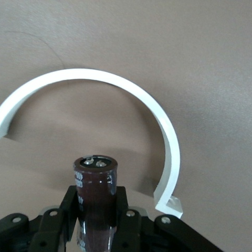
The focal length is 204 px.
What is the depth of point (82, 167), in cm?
12.9
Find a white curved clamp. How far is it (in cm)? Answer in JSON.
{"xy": [99, 75], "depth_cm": 14.8}
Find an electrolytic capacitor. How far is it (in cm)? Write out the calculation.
Location: (95, 181)
Opposite edges: (78, 203), (116, 203)
Span in the image = 116 − 78 = 38 px
Actual span ≈ 2.4 cm
Distance = focal length × actual span / span in the image = 204 × 2.4 / 38 = 12.9 cm
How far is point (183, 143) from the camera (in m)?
0.19
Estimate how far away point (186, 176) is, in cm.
19.8
